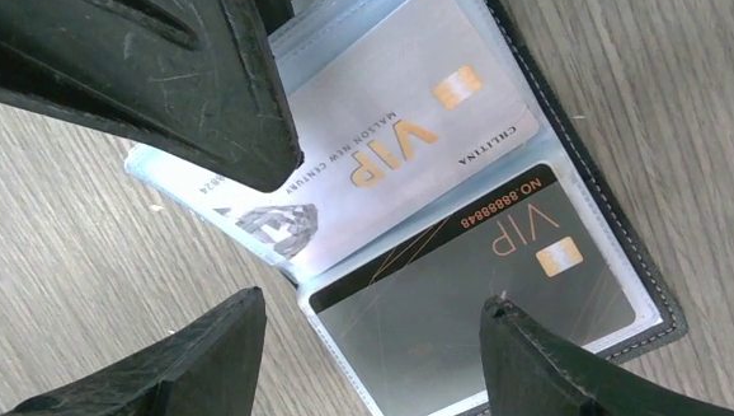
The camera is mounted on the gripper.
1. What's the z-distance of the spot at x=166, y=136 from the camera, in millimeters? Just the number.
112
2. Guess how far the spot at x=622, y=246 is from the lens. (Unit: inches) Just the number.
6.4
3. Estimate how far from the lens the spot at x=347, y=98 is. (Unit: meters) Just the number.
0.137
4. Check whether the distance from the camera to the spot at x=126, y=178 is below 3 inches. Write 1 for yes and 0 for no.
0
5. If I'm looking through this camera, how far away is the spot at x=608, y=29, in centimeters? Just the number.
14.9
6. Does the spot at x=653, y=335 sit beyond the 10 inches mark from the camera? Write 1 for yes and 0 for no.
0
